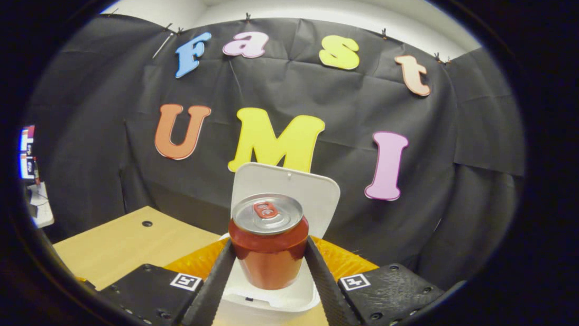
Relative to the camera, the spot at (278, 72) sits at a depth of 62.4cm.
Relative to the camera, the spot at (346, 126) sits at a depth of 61.1cm.
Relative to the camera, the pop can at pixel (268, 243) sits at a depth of 10.1cm.
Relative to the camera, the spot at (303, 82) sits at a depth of 62.1cm.
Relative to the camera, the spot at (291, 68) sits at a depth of 62.2cm.
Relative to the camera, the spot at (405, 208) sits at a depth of 58.6cm.
